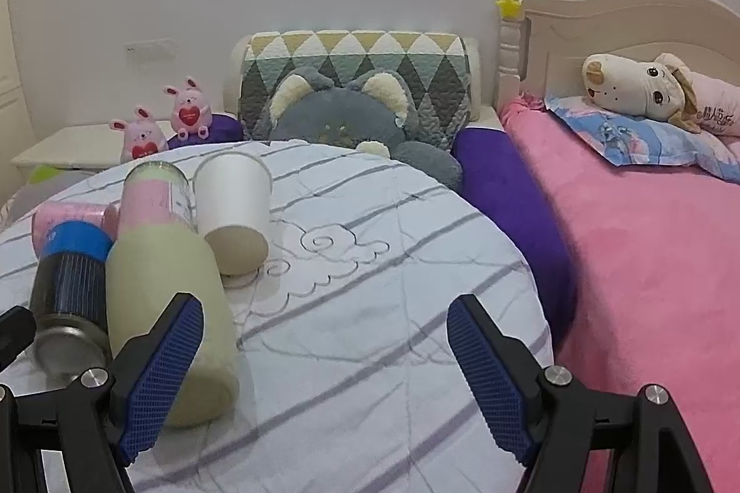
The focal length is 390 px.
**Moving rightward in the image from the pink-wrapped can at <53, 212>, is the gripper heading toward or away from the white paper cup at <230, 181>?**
toward

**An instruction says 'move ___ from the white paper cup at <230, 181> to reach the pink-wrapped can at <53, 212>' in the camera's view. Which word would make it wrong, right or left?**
right

